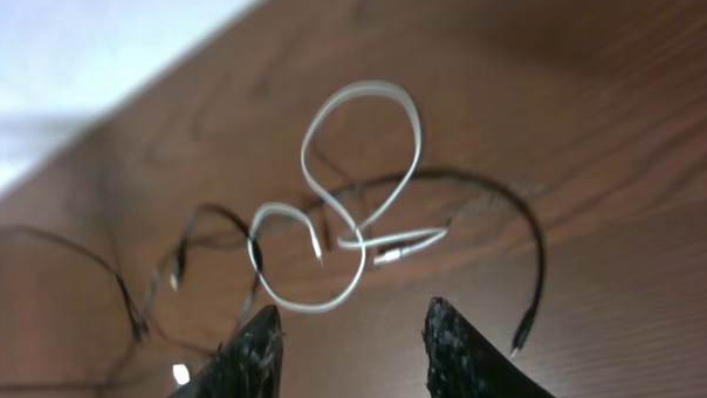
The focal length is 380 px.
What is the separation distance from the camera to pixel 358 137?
0.368 metres

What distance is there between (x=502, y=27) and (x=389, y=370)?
0.310 metres

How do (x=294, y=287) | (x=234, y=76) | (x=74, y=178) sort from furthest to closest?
1. (x=74, y=178)
2. (x=234, y=76)
3. (x=294, y=287)

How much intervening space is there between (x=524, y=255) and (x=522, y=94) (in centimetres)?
12.9

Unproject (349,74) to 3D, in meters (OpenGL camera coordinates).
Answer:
(-0.004, 0.124, -0.379)

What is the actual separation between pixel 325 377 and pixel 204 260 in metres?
0.198

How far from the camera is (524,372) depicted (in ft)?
0.954

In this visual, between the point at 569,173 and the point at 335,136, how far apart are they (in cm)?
20.7

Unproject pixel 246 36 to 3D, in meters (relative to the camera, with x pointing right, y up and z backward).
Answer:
(-0.126, 0.191, -0.444)

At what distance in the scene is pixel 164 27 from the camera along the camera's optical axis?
440 millimetres

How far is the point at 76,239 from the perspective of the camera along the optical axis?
0.564m

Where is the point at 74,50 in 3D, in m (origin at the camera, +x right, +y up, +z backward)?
(-0.328, 0.174, -0.434)

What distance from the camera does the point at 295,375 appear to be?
378 millimetres

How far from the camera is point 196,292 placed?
447 millimetres

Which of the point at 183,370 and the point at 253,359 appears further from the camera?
the point at 183,370

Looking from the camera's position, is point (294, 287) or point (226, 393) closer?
point (226, 393)

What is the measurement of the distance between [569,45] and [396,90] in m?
0.141

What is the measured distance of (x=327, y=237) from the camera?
1.230 ft

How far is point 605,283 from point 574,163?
9.0 cm

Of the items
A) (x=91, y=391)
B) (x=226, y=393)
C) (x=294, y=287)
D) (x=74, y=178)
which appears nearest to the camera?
(x=226, y=393)

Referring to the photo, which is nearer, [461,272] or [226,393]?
[226,393]

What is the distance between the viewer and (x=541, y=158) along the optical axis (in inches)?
11.73

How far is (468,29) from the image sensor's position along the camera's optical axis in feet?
1.083
